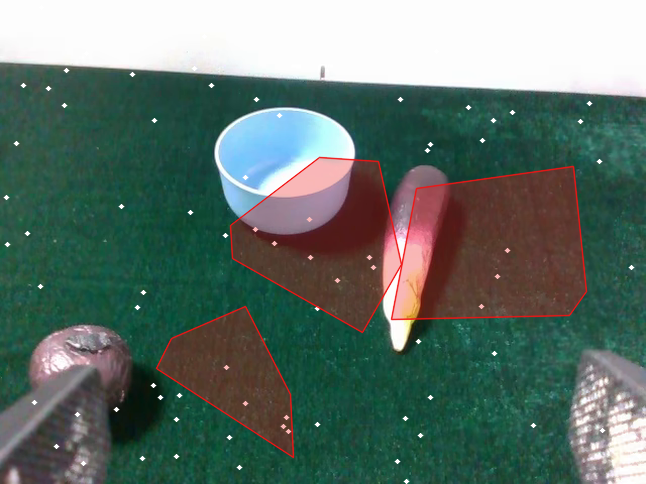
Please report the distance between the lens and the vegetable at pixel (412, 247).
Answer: 469mm
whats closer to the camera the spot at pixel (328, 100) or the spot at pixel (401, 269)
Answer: the spot at pixel (401, 269)
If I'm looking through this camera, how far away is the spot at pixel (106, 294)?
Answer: 469mm
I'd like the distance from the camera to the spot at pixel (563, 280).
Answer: 497mm
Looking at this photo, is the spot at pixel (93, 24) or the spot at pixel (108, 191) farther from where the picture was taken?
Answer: the spot at pixel (93, 24)
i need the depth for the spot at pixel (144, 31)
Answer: 655mm
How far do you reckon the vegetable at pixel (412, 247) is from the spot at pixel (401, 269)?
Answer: 21mm
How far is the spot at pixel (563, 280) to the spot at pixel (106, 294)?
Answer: 359mm
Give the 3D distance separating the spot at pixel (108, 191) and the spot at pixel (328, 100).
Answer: 245mm
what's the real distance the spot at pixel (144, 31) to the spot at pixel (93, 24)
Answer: 53mm
